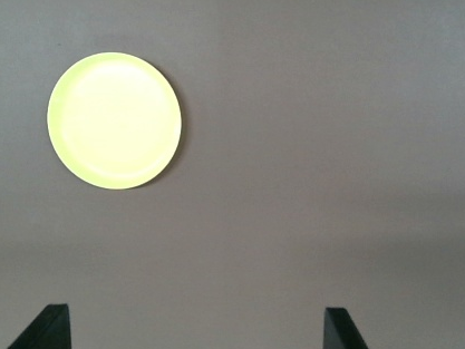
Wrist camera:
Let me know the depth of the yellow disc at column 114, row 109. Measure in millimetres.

595 millimetres

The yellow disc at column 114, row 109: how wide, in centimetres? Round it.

19 centimetres

